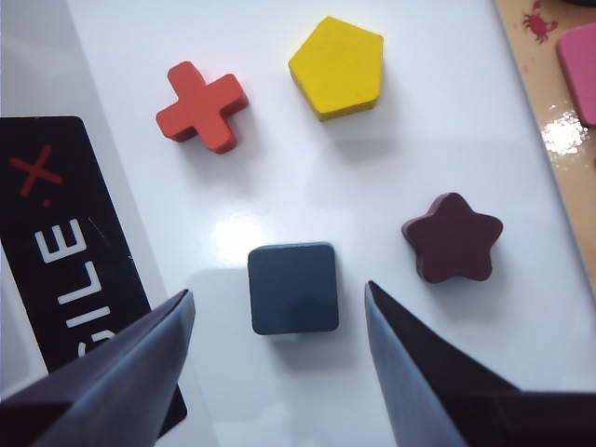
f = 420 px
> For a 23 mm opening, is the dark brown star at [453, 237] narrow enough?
no
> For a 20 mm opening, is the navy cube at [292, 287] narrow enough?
no
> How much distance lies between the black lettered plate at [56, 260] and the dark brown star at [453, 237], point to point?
roughly 192 mm
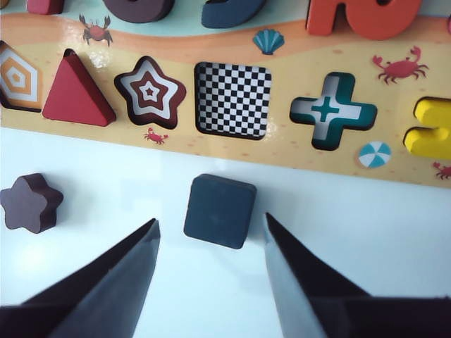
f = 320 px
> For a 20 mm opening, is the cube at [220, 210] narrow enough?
no
